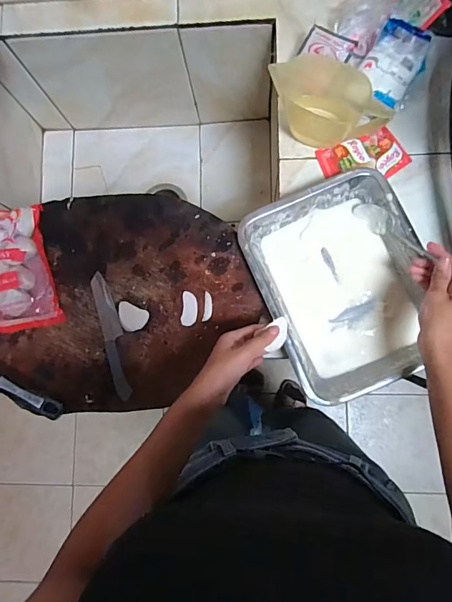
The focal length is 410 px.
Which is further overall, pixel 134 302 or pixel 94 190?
pixel 94 190

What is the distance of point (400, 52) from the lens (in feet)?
1.910

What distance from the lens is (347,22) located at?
605 mm

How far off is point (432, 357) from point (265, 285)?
21.7cm

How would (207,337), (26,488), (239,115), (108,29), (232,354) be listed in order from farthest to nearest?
(26,488) > (239,115) > (108,29) > (207,337) > (232,354)

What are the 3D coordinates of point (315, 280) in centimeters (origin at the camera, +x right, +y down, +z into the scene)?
(12.9, -2.9, 58.9)

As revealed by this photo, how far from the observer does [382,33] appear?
0.607 meters

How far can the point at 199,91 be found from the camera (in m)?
0.821

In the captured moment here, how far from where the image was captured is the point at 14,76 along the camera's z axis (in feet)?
2.561

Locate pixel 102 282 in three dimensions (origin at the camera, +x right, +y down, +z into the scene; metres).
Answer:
(-0.177, -0.027, 0.587)

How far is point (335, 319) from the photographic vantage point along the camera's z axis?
580mm

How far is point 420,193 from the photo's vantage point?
59.2 cm

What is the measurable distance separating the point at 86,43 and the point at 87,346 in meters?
0.538

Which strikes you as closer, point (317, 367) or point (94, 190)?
point (317, 367)

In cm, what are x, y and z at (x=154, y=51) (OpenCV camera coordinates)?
(-12.7, -43.9, 72.1)

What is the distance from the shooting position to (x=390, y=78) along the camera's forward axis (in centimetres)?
57.4

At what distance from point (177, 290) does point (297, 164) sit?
0.264 meters

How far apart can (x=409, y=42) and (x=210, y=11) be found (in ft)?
1.041

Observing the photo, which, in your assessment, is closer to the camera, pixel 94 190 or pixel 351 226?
pixel 351 226

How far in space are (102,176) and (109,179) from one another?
0.018 m

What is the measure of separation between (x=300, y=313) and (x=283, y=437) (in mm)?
185

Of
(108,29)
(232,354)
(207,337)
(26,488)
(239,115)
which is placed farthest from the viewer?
(26,488)

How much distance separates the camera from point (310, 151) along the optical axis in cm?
61.4
